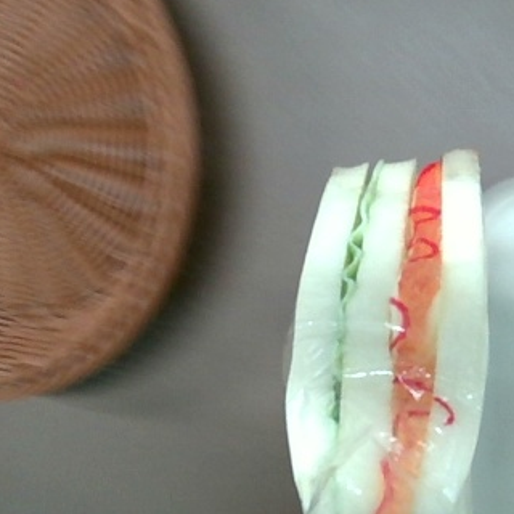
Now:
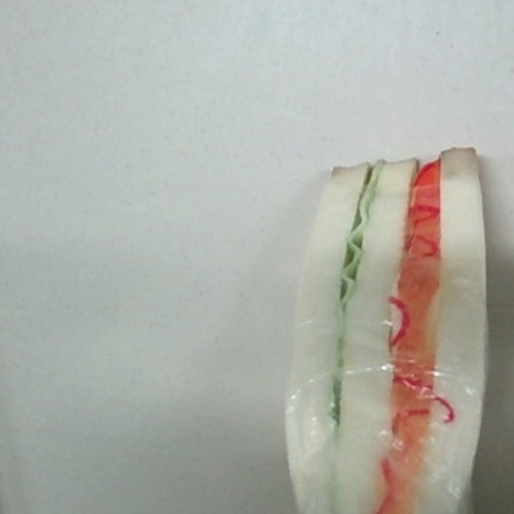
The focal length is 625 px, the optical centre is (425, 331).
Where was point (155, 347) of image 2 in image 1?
out of view
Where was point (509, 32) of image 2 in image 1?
out of view
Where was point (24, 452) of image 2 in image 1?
hidden
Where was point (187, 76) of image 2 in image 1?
out of view
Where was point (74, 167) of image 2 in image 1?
out of view
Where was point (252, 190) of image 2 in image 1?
out of view
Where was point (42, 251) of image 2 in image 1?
out of view
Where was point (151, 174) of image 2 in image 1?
out of view
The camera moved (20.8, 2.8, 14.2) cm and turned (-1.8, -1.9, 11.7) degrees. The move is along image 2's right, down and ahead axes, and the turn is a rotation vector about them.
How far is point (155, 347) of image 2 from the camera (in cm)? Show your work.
Match in image 1: out of view, so can't triangulate
Depth by eye ≈ 22.8 cm
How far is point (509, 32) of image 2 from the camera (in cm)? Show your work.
Match in image 1: out of view, so can't triangulate
Depth by eye ≈ 18.7 cm
